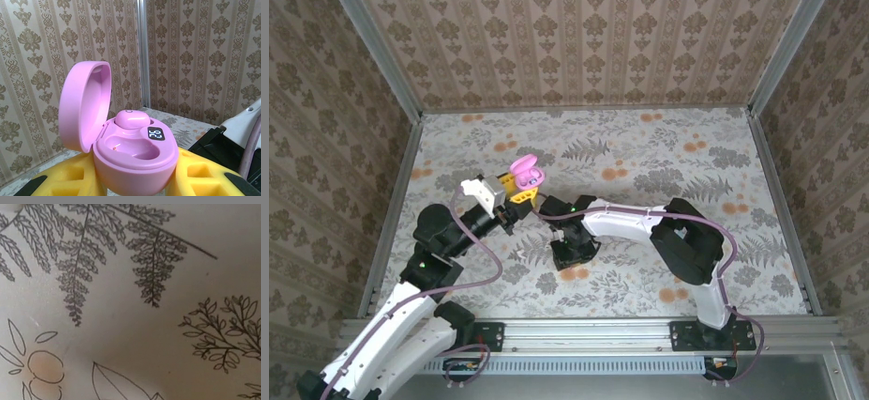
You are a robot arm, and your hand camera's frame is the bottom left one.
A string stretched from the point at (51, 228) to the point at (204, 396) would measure 5.3 centimeters.
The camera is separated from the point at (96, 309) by 8.1 centimeters.
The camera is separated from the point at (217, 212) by 6.8 centimeters.
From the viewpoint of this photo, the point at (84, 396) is 9.2 centimeters away.
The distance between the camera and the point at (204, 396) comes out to 8.4 centimeters.
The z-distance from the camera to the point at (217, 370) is 8.1 centimeters.
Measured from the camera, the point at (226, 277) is 7.3 centimeters away.
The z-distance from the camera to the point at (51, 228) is 7.6 centimeters.
